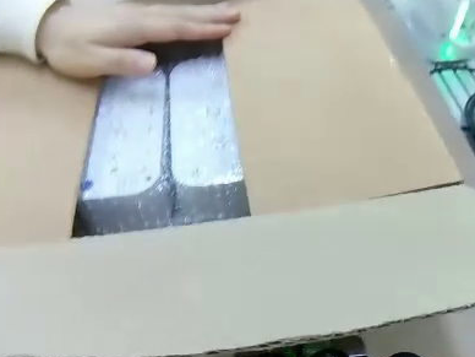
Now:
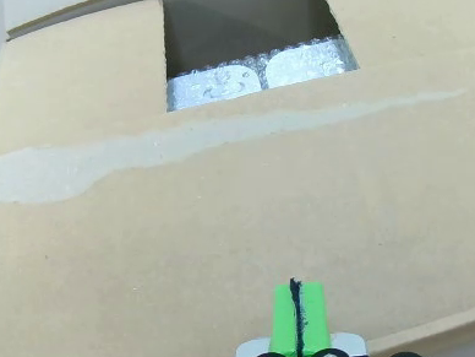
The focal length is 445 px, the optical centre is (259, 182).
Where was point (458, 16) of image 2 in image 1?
[314, 35]
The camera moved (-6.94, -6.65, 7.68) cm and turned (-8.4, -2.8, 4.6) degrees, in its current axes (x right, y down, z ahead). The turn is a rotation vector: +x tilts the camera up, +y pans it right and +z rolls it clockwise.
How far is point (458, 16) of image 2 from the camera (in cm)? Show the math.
In image 1: (314, 35)
Lens distortion: too large to triangulate
Depth: about 23.1 cm
